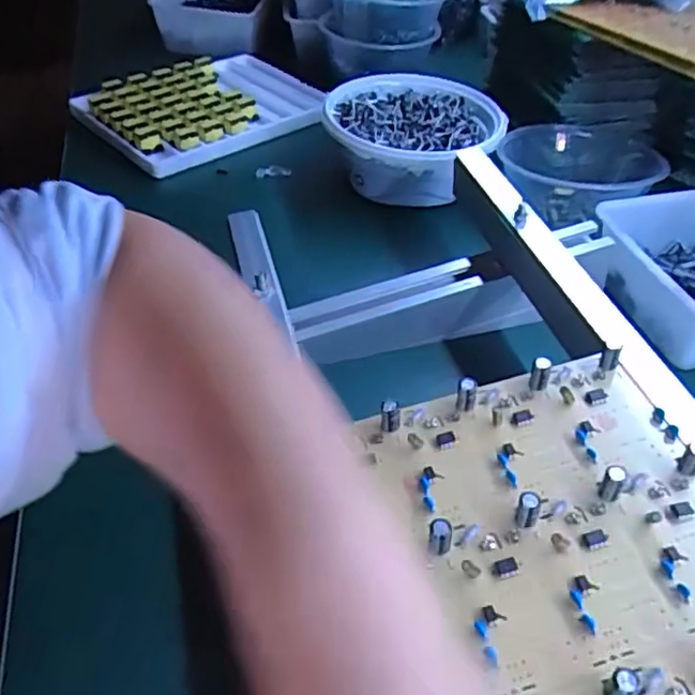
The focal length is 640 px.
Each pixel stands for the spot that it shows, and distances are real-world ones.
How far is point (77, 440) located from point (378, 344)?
262 millimetres

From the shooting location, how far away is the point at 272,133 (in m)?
0.70

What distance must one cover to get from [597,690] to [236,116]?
0.66m

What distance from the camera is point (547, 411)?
34.0 cm

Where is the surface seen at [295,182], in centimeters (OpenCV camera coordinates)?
(-5.5, -17.2, 66.4)

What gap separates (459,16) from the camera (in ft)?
3.12

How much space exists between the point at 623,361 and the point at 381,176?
330mm

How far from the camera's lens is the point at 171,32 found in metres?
0.93

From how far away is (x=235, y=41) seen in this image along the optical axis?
863 millimetres

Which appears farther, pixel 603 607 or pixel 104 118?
pixel 104 118

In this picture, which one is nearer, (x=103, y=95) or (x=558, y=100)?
(x=558, y=100)

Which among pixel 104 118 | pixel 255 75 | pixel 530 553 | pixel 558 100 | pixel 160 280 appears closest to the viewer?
pixel 160 280

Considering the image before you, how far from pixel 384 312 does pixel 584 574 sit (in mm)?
237

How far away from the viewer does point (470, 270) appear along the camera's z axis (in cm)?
48.2

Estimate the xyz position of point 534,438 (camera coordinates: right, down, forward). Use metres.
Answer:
(0.097, 0.047, 0.329)

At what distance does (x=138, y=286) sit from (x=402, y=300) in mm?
260

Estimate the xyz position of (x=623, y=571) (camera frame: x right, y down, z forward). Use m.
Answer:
(0.121, 0.098, 0.279)

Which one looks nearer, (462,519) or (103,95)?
(462,519)

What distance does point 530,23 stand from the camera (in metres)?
0.60

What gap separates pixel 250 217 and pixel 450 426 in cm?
24.7

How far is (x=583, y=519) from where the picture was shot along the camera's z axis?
11.65 inches

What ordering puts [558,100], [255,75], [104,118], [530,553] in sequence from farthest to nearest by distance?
[255,75] → [104,118] → [558,100] → [530,553]

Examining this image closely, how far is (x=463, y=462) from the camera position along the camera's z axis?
1.063ft
